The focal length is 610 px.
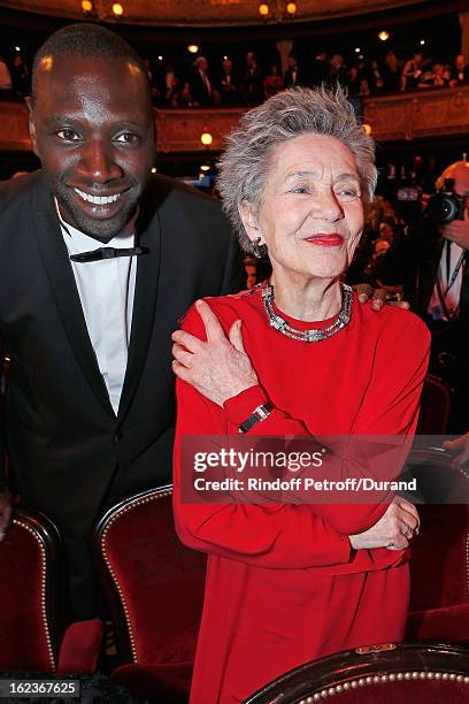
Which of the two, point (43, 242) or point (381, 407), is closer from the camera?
point (381, 407)

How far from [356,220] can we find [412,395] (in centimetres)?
35

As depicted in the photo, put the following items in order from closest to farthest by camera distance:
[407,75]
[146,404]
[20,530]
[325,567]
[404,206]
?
[325,567] → [20,530] → [146,404] → [404,206] → [407,75]

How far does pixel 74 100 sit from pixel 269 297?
55 centimetres

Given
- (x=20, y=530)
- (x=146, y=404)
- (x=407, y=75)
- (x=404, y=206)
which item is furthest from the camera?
(x=407, y=75)

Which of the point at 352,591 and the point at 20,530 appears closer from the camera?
the point at 352,591

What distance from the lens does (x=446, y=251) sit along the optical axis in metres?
3.32

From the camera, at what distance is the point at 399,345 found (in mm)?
1198

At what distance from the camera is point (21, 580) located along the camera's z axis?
143 centimetres

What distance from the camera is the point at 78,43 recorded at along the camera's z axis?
1.23 m

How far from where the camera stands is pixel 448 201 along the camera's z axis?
299cm

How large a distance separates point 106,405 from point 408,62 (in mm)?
13187

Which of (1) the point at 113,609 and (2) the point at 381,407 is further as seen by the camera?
(1) the point at 113,609

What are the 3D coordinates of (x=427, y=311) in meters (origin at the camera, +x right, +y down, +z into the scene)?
(1.09, -0.23, 3.44)

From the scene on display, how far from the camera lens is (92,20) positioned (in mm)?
12930

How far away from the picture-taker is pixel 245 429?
106 cm

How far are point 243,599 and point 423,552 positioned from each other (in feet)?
2.66

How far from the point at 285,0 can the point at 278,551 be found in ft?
49.2

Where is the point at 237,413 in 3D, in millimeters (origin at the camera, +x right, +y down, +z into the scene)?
(5, 108, 1066)

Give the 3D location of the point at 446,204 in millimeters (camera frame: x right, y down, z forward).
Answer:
(1041, -725, 2994)

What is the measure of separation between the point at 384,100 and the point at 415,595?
39.4 ft

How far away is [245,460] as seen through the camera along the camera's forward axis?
112 cm

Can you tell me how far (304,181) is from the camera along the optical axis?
43.6 inches
